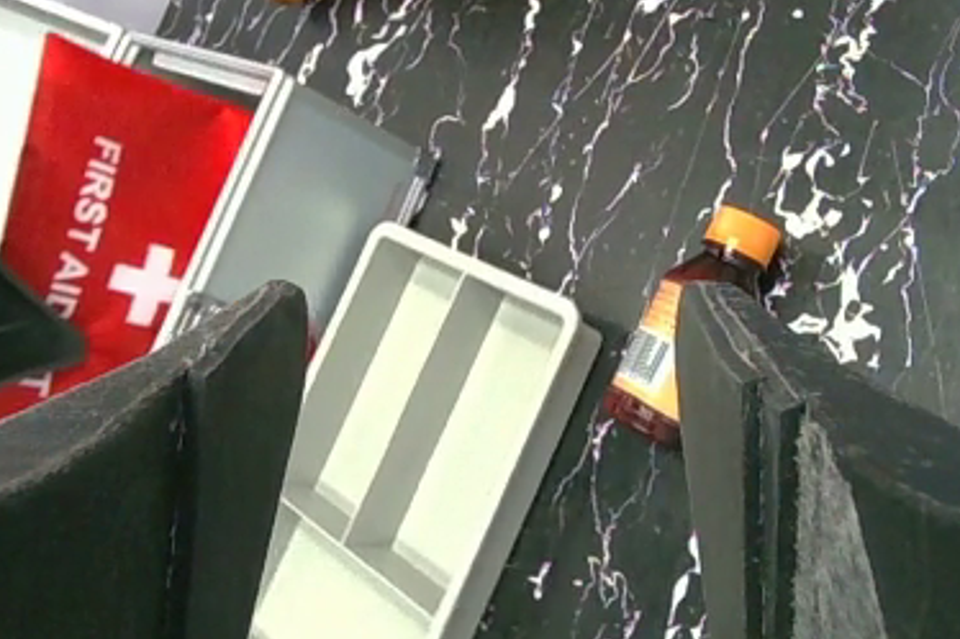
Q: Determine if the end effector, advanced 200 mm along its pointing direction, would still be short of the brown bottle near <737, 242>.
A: no
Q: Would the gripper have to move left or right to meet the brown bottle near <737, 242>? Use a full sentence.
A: To center on the brown bottle near <737, 242>, the arm must translate right.
